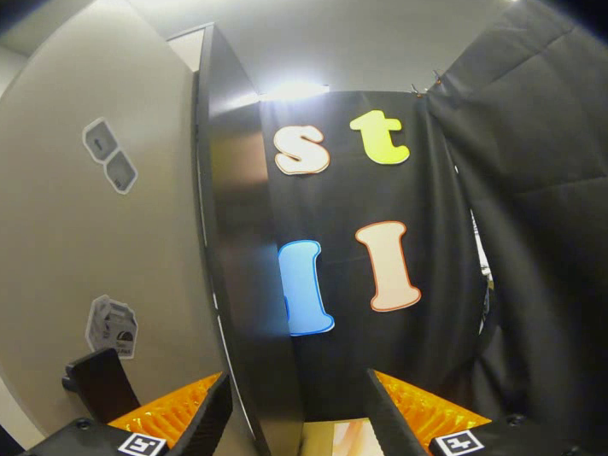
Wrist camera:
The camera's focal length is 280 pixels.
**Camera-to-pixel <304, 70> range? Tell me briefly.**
That's 1064 millimetres.

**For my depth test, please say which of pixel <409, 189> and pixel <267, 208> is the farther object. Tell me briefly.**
Pixel <409, 189> is farther.

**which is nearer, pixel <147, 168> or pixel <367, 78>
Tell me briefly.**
Looks like pixel <147, 168>.

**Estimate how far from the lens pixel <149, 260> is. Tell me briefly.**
I'd say 185 millimetres.

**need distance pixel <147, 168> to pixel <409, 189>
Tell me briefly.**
821 millimetres or so.

